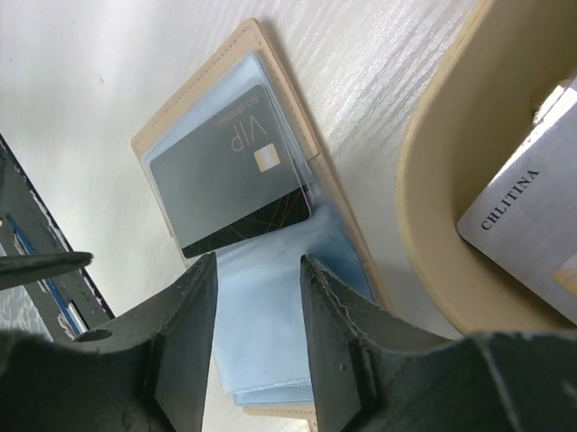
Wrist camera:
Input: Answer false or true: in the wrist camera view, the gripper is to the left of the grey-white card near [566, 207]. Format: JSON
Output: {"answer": "true"}
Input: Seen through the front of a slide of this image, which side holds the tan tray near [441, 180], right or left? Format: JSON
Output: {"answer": "right"}
